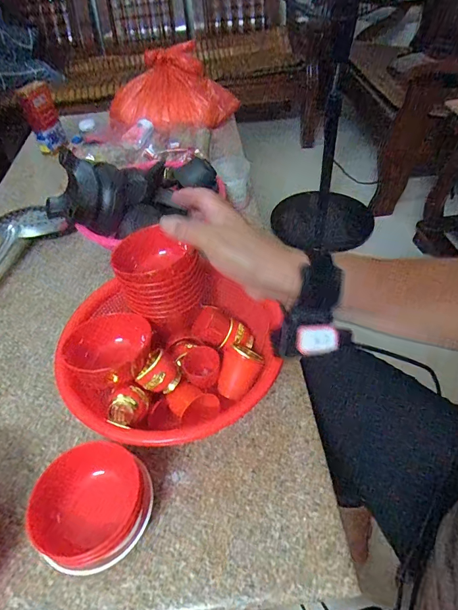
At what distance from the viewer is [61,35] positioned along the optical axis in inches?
87.10

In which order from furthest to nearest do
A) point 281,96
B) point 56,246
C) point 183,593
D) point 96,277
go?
point 281,96 → point 56,246 → point 96,277 → point 183,593

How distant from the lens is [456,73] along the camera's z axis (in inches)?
41.65

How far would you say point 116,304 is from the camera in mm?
472

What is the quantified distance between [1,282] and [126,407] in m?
0.427

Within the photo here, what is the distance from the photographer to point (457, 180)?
3.992 feet

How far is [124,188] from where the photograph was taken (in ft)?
1.961

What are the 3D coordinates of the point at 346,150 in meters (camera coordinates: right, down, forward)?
(0.395, -0.519, 1.284)

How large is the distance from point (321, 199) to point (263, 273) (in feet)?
4.406

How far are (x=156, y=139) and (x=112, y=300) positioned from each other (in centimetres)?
56.6

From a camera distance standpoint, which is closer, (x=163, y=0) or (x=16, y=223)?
(x=16, y=223)

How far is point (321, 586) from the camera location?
1.156 ft

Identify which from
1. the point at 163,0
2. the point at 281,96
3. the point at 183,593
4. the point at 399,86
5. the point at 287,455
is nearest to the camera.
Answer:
the point at 183,593

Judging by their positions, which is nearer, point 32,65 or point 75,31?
point 32,65

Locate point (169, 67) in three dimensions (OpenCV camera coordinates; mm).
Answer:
(-154, -615, 988)

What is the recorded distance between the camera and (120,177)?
0.594 metres

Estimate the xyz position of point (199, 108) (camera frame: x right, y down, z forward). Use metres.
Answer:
(-0.081, -0.534, 1.035)

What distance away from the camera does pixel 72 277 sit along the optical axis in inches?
26.68

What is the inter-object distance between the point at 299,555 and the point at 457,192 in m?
1.292

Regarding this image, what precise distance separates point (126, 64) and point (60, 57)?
377 millimetres

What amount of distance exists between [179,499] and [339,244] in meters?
1.394

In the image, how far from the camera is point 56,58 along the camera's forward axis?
88.16 inches

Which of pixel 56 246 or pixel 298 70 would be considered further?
pixel 298 70
